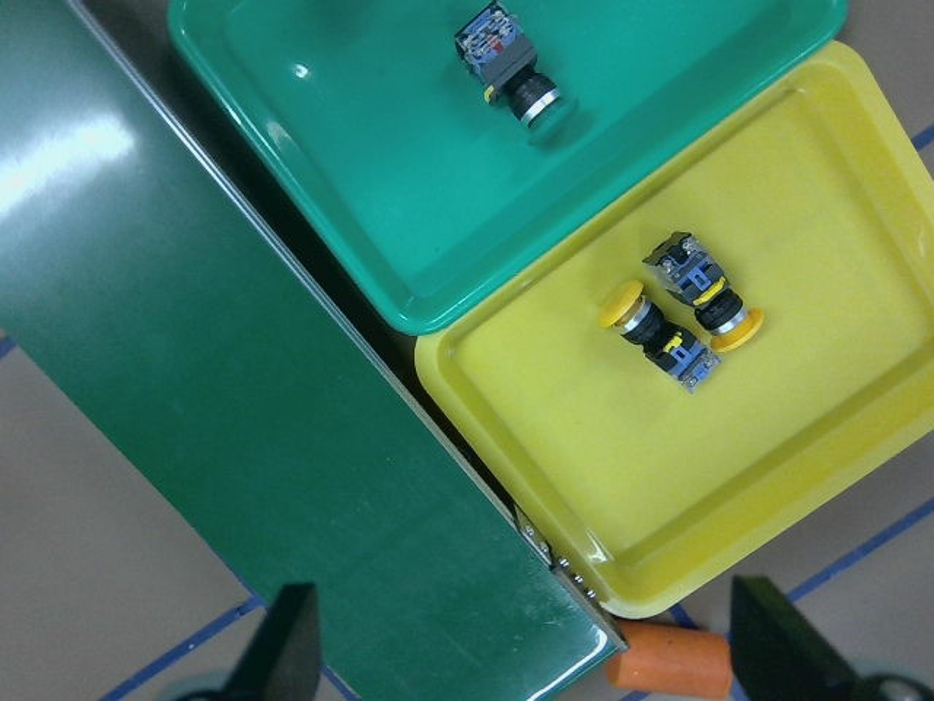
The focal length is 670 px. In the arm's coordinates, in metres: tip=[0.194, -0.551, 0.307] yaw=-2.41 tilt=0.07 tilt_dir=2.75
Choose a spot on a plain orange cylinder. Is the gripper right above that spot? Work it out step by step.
Plain orange cylinder: pixel (666, 660)
Spot straight below the gripper: (475, 367)
Offset right in the picture ≈ 0.133 m
Offset up in the picture ≈ -0.212 m
Picture right, in the arm's axes = (cos(yaw), sin(yaw)) = (cos(-2.41), sin(-2.41)) = (-0.744, -0.668)
Picture up, in the arm's axes = (-sin(yaw), cos(yaw)) = (0.668, -0.744)
Move = offset right · picture right + offset up · picture up = 0.133 · (-0.744, -0.668) + (-0.212) · (0.668, -0.744) = (-0.241, 0.069) m
Target = tip + move = (0.194, -0.551) + (-0.241, 0.069) = (-0.047, -0.482) m
Distance to move = √((-0.241)² + 0.069²) = 0.251 m
Lined up (within 0.02 m)? 0.251 ≥ 0.02, so no
